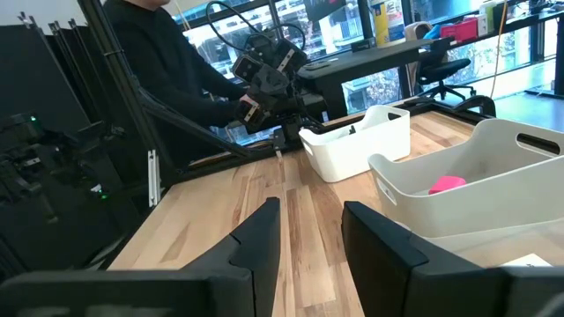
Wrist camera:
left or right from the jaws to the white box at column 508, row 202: right
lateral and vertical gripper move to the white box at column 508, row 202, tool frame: right: 21.2 cm, then down: 8.6 cm
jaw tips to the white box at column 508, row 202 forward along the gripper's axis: 15.8 cm
